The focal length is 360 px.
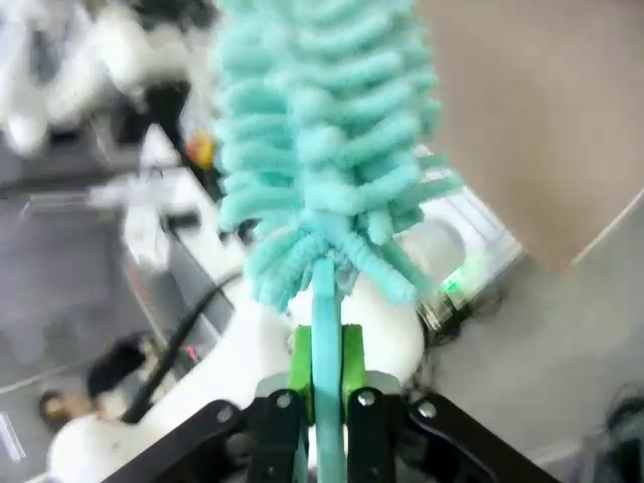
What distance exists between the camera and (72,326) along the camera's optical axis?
278.3cm

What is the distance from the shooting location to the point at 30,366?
2265mm

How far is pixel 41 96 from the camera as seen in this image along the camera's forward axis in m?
0.675

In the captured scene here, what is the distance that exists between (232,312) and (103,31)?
83.4cm

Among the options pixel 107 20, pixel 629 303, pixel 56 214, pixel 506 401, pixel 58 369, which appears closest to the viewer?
pixel 107 20

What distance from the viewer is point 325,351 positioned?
11.4cm

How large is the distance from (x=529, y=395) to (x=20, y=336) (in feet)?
12.118

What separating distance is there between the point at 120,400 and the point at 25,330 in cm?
193.4

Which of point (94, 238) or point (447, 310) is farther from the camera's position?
point (94, 238)

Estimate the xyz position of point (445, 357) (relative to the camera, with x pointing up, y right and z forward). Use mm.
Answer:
(-520, 585, 1622)

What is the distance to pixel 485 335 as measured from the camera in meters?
1.477

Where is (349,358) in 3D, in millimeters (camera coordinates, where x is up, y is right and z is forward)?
(-36, 9, 116)

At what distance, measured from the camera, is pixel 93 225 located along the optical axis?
3474 mm

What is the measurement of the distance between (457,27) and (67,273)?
12.425 feet

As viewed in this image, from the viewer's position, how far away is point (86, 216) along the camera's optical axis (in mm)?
3457

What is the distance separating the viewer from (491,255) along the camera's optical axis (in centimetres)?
62.8

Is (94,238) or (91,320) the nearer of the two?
(91,320)

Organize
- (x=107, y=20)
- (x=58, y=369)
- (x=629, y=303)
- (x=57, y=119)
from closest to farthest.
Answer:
(x=107, y=20)
(x=57, y=119)
(x=629, y=303)
(x=58, y=369)

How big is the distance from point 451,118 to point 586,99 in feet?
0.687

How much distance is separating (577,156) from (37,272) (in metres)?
3.881

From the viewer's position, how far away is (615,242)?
41.89 inches

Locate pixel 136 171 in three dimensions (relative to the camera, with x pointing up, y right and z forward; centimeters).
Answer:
(29.2, -70.4, 122.8)

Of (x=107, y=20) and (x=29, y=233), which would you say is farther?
(x=29, y=233)
